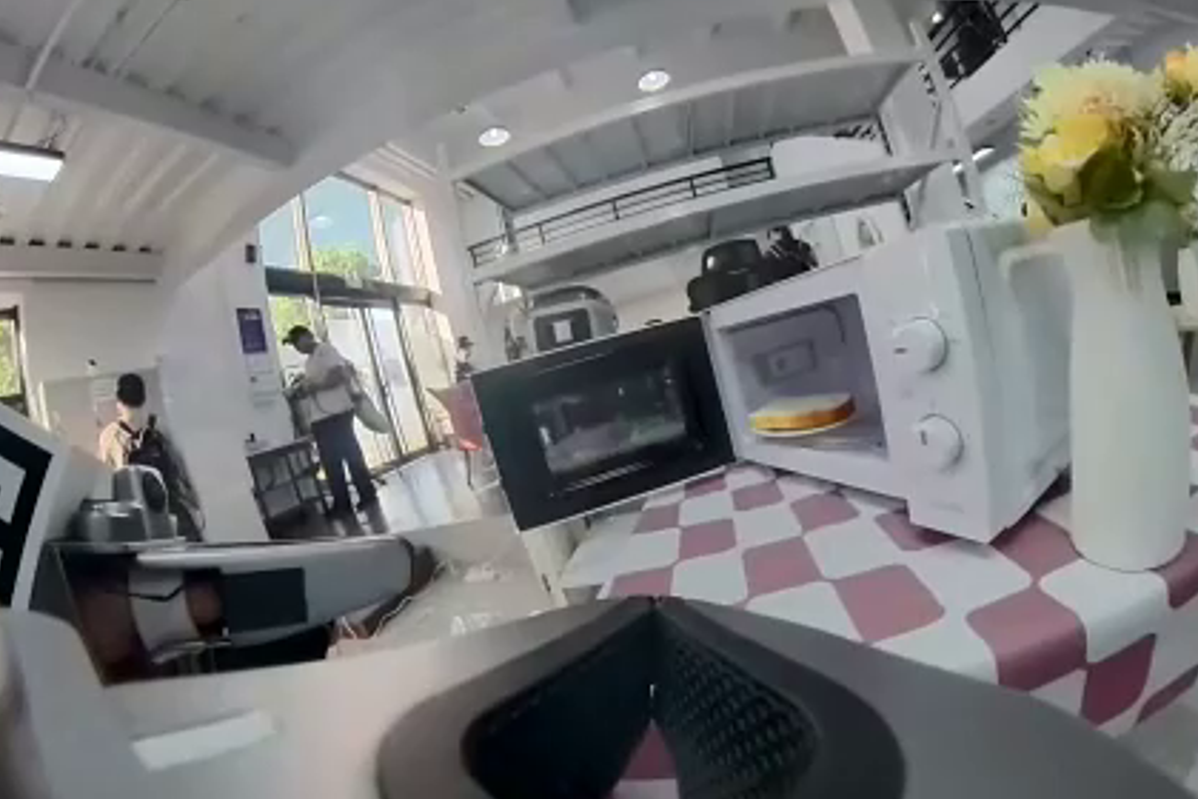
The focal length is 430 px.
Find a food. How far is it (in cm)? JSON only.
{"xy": [802, 412], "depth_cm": 54.1}
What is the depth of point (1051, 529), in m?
0.27
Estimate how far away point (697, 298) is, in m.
2.04
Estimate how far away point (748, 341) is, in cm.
65.2
